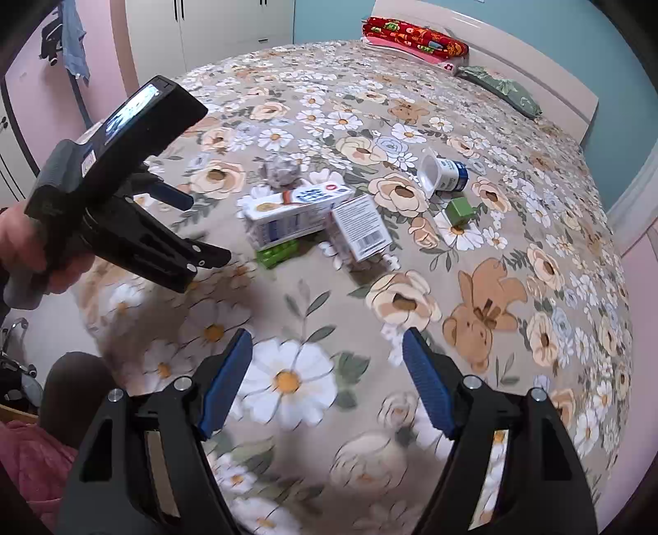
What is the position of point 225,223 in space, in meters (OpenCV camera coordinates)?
(-0.123, -0.057, 0.289)

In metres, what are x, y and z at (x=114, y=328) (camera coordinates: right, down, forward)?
(-0.238, 0.066, 0.204)

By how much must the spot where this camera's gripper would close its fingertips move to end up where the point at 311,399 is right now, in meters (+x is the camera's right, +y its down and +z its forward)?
(-0.013, 0.070, 0.058)

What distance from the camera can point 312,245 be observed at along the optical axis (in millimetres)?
285

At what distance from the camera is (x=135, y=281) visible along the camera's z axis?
23.2 centimetres

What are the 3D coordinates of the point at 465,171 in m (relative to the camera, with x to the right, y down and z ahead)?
(0.214, -0.151, 0.325)

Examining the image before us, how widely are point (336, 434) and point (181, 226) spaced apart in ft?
0.947

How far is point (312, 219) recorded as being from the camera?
26.1cm

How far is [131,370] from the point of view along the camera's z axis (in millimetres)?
188

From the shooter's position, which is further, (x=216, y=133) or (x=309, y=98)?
(x=309, y=98)

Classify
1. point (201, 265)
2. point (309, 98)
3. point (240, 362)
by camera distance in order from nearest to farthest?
point (240, 362) → point (201, 265) → point (309, 98)

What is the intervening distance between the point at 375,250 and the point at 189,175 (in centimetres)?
30.3

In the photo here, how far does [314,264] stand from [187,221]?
175mm

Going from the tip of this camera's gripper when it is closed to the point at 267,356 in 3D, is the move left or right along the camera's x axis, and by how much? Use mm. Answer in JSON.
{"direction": "left", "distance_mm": 52}

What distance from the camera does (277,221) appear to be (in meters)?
0.241

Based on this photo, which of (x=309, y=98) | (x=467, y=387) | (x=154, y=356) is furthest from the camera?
(x=309, y=98)

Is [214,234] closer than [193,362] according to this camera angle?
No

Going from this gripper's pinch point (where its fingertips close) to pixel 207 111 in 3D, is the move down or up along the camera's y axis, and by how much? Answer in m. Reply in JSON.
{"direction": "up", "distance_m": 0.125}

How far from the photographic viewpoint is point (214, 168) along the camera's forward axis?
344 mm

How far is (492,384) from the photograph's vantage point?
204mm

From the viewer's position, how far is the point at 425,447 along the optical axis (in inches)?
6.64

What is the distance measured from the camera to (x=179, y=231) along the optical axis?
277 millimetres

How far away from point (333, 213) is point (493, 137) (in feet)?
2.215

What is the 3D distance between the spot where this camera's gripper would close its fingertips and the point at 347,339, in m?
0.099

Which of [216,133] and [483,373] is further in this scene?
[216,133]

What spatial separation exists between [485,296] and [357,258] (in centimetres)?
17.1

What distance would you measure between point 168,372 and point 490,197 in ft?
1.737
